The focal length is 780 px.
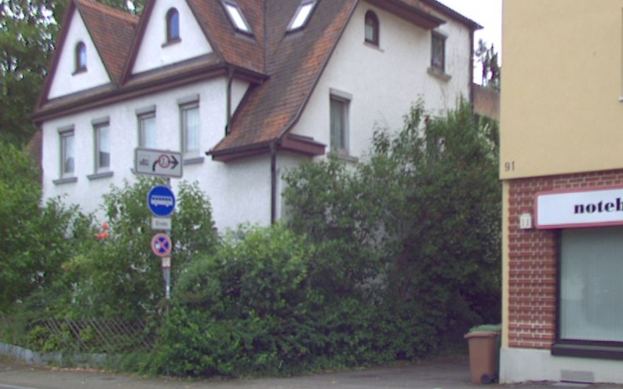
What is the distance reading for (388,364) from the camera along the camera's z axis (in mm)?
17413

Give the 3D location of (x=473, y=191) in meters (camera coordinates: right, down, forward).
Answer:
(3.87, -0.05, 18.82)

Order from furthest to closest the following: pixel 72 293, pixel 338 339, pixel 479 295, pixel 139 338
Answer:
pixel 479 295, pixel 72 293, pixel 338 339, pixel 139 338

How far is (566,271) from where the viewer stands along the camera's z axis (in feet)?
42.8

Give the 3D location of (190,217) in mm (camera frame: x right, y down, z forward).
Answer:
(-2451, 461, 15869)

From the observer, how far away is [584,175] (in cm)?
1269

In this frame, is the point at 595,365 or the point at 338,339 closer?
the point at 595,365

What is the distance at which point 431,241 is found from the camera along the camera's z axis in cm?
1911

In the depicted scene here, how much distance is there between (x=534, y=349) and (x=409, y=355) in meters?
5.25

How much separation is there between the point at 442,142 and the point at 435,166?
0.63m

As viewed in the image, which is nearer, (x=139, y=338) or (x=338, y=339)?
(x=139, y=338)

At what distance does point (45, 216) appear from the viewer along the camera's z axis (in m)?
23.5

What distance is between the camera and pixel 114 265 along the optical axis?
15363mm

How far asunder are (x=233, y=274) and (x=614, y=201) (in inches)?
273

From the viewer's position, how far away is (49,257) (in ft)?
65.1

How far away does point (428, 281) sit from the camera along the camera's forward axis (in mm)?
19517

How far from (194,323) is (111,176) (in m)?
8.16

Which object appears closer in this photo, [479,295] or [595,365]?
[595,365]

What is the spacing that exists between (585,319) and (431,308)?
681cm

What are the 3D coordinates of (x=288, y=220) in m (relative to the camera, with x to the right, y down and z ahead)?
(-0.52, 0.57, 17.34)

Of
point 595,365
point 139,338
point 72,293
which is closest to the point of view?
point 595,365

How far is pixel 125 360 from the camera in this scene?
15678mm

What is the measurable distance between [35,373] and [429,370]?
362 inches
